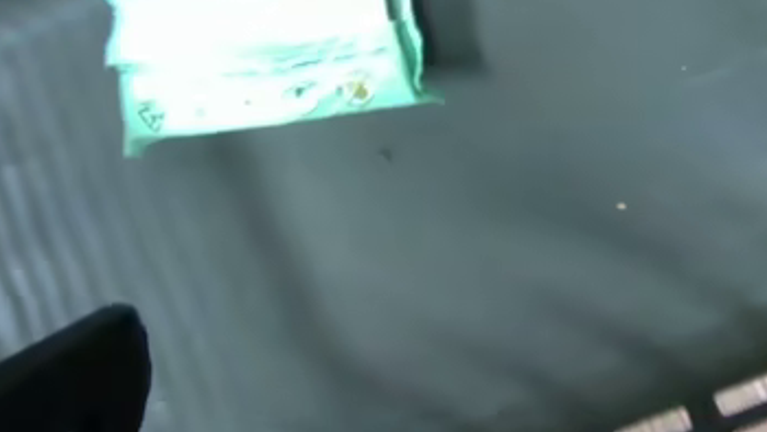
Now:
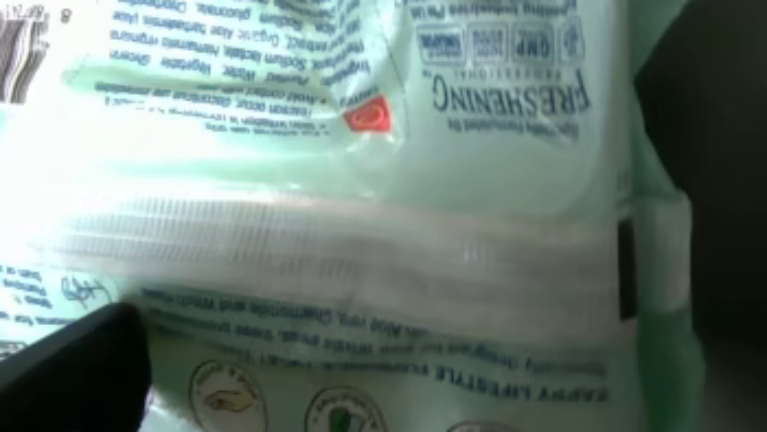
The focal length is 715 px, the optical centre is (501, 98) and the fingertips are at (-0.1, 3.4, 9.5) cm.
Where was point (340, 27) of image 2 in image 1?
out of view
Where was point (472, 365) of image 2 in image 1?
[344, 51]
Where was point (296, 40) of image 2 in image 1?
out of view
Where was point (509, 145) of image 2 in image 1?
out of view
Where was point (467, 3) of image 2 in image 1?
out of view
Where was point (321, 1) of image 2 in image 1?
out of view
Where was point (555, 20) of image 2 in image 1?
out of view
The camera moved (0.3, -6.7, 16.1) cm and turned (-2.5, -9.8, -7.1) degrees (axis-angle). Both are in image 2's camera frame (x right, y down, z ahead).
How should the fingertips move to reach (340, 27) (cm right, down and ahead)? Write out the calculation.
In image 1: out of view, so can't triangulate
Depth ≈ 9.7 cm
Right of the camera = (x - centre x) × depth / focal length = (340 - 501) × 9.7 / 715 = -2.2 cm
Down from the camera = (y - centre y) × depth / focal length = (27 - 98) × 9.7 / 715 = -1.0 cm
Offset = (right, down, depth) - fingertips = (-2.2, -1.0, 9.7) - (-0.1, 3.4, 9.5) = (-2.1, -4.4, 0.2) cm
If I closed now, would that point be between the fingertips? no
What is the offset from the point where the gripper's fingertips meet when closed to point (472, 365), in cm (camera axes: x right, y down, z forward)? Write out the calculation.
In image 1: (344, 51)
Lens distortion: small
Without the rotation = (344, 51) rotated by (2.5, 9.8, 7.1) degrees = (477, 10)
Disparity in y = 10 - 365 = -355 px
Pixels from centre = 10 - 98 = -88 px
Depth = (focal length × move down - pixels from centre × move ahead) / disparity = (715 × (-6.7) - (-88) × 16.1) / (-355) = (-4790.5 - (-1416.8)) / (-355) = -3373.7 / (-355) = 9.5 cm
Right of the camera = (x - centre x) × depth / focal length = (472 - 501) × 9.5 / 715 = -0.4 cm
Down from the camera = (y - centre y) × depth / focal length = (365 - 98) × 9.5 / 715 = 3.5 cm
Offset = (right, down, depth) - fingertips = (-0.4, 3.5, 9.5) - (-0.1, 3.4, 9.5) = (-0.3, 0.1, 0.0) cm
If I closed now, would that point be between the fingertips? yes
